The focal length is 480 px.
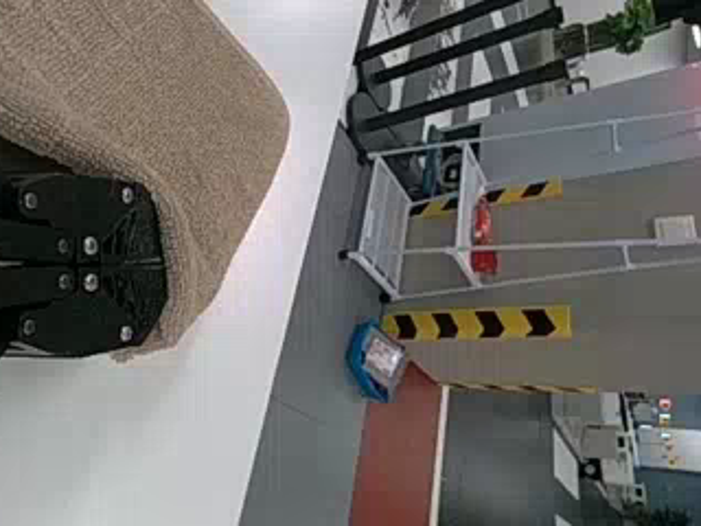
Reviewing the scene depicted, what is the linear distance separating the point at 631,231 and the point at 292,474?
5.062ft

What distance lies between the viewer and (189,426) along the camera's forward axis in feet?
0.871

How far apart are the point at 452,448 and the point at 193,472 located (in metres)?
2.862

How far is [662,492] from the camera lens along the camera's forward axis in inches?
423.90

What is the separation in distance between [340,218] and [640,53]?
28.533ft

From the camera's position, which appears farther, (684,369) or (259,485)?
(684,369)

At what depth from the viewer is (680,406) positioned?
11.162 meters

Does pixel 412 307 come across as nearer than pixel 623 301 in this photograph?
No

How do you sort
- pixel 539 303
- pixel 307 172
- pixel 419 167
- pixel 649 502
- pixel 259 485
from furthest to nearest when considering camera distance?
pixel 649 502
pixel 419 167
pixel 539 303
pixel 259 485
pixel 307 172

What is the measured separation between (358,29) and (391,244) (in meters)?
1.716

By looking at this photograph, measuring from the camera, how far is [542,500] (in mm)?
4771

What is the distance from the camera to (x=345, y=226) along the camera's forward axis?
81.07 inches

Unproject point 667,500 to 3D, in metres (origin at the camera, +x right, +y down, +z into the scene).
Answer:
(6.944, 5.228, 10.647)

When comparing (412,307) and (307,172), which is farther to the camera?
(412,307)

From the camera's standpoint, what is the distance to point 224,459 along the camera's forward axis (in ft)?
0.939

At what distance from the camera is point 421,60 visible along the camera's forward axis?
7.218ft

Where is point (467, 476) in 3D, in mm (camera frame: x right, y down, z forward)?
(737, 1351, 3028)

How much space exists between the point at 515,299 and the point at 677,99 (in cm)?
111.9

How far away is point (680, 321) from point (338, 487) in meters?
1.354

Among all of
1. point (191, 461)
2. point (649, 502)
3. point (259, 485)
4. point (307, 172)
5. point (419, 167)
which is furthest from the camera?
point (649, 502)

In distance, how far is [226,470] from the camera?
28.6cm

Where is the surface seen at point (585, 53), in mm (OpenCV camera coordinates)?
(4100, -3657, 8379)

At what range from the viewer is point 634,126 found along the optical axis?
193.8cm
